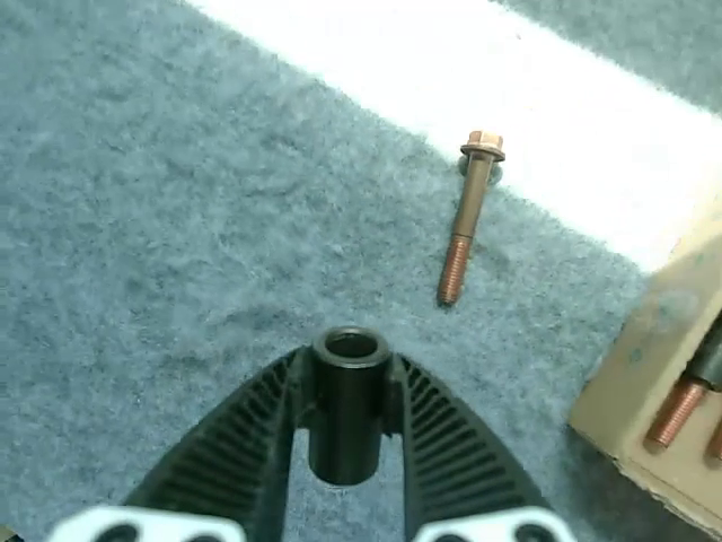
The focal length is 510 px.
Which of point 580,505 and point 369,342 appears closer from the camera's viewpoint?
point 369,342

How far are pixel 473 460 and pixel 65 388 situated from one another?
0.698 feet

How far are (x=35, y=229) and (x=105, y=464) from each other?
0.11 m

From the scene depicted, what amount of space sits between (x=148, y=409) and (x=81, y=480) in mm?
44

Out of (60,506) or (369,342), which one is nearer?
(369,342)

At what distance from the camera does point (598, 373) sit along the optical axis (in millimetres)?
220

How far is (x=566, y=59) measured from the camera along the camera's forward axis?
23.0 cm

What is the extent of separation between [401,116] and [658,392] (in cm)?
15.1

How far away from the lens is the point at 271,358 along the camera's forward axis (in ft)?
0.75

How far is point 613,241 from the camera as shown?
0.742ft

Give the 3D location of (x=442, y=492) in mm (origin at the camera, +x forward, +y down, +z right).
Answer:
(82, 36, 11)

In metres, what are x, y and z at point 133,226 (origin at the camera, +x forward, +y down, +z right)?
(0.234, -0.021, -0.110)

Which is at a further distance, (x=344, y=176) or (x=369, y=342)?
(x=344, y=176)

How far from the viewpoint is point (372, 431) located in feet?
0.40

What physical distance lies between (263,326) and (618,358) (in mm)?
153

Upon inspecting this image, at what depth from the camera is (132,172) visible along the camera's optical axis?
0.770 feet

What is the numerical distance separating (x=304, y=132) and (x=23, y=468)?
19.9 cm

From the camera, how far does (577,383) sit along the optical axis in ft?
0.74

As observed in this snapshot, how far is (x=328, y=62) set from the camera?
9.19 inches

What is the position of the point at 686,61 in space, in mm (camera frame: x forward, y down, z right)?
(228, -94, 140)

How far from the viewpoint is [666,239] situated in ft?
0.74
